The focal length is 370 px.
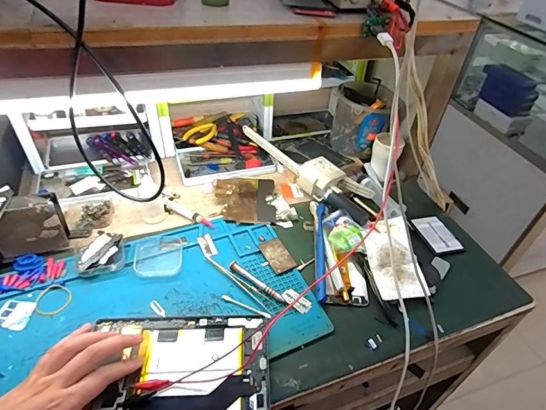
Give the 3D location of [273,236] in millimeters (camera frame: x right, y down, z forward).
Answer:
(1, 51, 585)

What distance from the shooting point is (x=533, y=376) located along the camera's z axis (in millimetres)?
1246

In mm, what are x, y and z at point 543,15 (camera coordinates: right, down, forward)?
(781, -548, 1042)

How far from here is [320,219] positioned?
1.959 feet

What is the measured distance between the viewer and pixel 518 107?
111.0 centimetres

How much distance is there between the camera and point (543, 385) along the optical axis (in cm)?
122.1

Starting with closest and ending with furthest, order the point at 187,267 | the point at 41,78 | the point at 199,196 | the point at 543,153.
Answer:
the point at 41,78 < the point at 187,267 < the point at 199,196 < the point at 543,153

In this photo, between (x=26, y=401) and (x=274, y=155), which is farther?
(x=274, y=155)

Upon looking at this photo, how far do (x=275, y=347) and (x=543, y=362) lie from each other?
51.60 inches

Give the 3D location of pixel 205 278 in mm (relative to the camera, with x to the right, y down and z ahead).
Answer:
(-94, 103, 516)

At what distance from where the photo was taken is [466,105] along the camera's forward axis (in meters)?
1.283

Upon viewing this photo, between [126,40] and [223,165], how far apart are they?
347 mm

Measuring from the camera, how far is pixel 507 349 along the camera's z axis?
128.0 cm

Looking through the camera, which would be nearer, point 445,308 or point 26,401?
point 26,401

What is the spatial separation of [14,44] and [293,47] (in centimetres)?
29.3

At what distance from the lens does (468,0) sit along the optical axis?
1.675 metres

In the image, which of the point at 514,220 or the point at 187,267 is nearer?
the point at 187,267

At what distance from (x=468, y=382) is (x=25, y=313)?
1.281 metres

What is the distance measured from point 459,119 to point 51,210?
1313 millimetres

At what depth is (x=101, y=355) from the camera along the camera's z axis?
382 mm

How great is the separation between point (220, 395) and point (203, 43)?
0.390m

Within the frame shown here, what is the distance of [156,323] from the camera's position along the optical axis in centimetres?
45.4

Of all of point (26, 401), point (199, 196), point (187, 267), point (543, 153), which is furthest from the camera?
point (543, 153)
